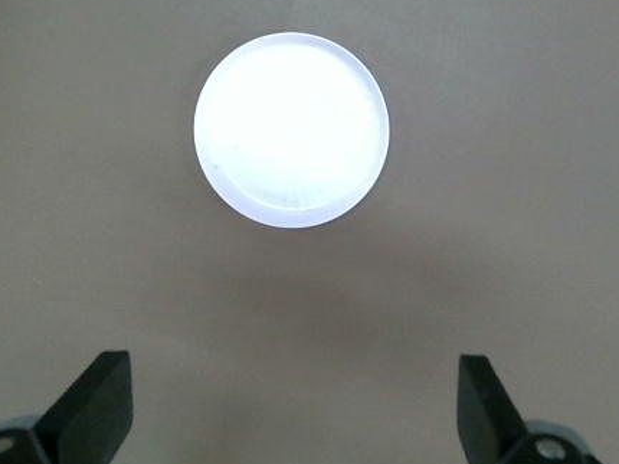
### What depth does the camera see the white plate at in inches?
Looks like 21.4 in.

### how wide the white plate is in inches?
It's about 7.3 in across.

